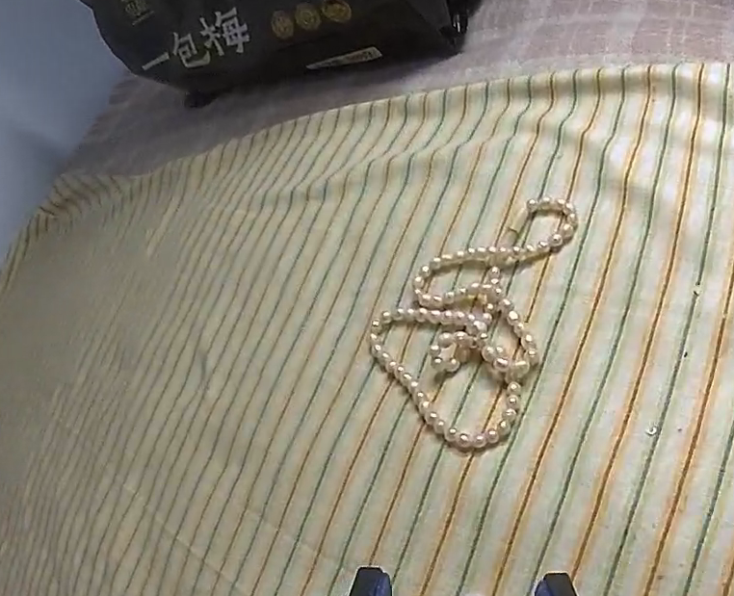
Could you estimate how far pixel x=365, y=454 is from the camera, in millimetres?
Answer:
Approximately 172 millimetres.
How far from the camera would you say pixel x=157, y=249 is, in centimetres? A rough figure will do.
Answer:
That's 31 centimetres.
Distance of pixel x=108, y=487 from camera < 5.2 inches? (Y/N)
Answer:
N.
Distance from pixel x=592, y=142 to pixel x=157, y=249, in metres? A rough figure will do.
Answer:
They're about 0.22 metres apart.
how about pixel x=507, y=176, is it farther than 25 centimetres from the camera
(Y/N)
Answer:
N.
